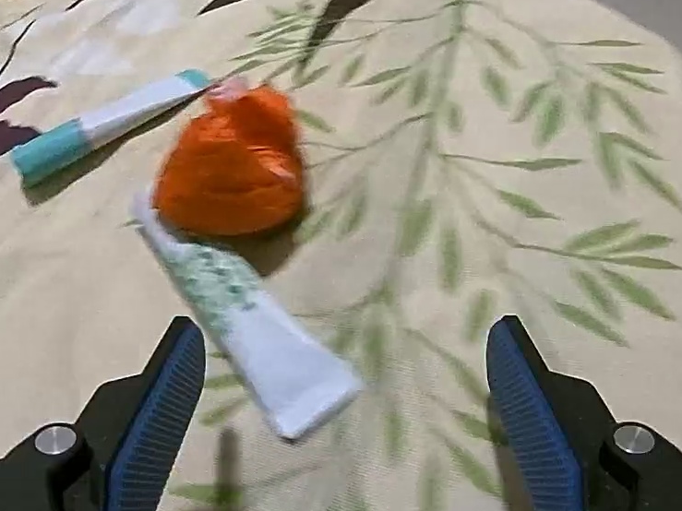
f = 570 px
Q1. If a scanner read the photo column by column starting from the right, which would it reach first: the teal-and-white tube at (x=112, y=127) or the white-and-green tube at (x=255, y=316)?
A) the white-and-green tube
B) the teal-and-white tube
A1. A) the white-and-green tube

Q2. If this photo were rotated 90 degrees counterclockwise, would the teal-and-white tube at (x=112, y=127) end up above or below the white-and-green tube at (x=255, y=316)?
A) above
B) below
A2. B) below

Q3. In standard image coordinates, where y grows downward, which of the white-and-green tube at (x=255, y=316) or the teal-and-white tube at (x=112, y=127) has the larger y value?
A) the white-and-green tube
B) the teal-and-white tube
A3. A) the white-and-green tube

